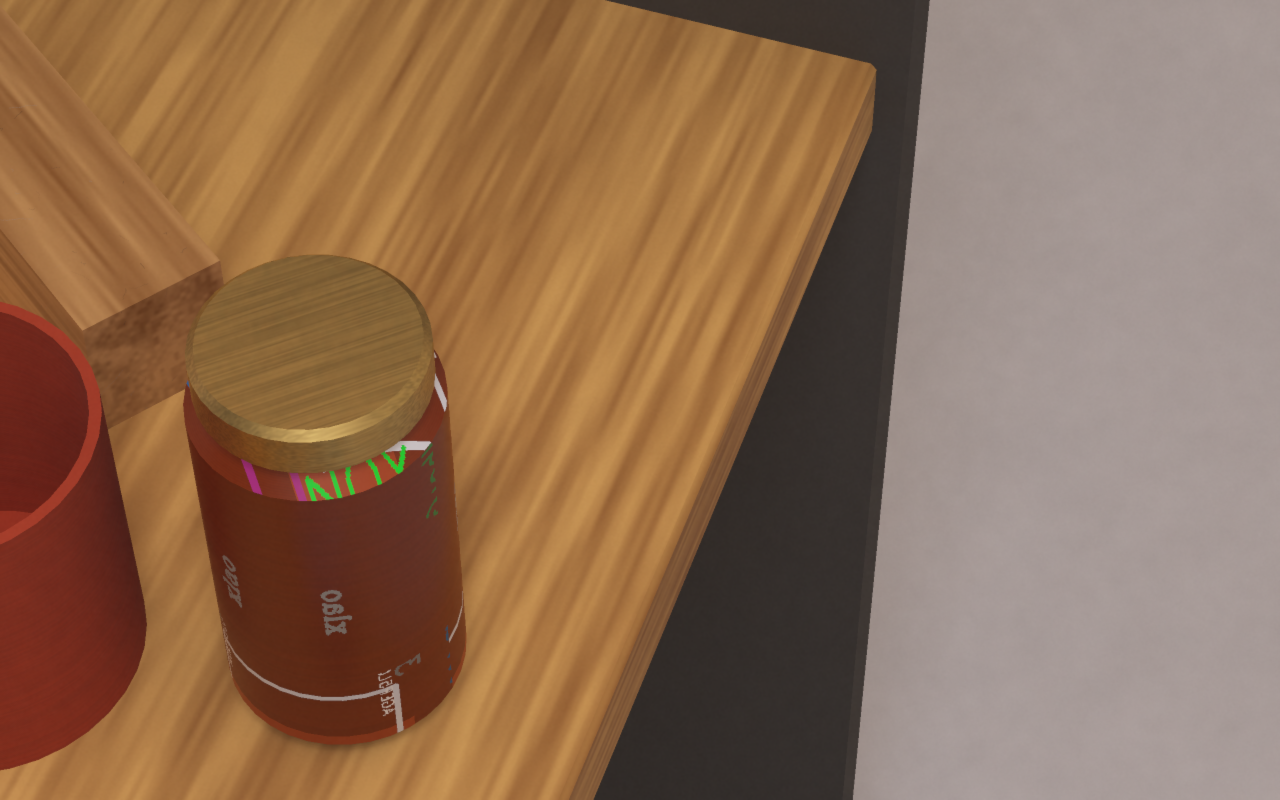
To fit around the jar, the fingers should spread 6.0 cm.
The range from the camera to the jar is 70.0 cm.
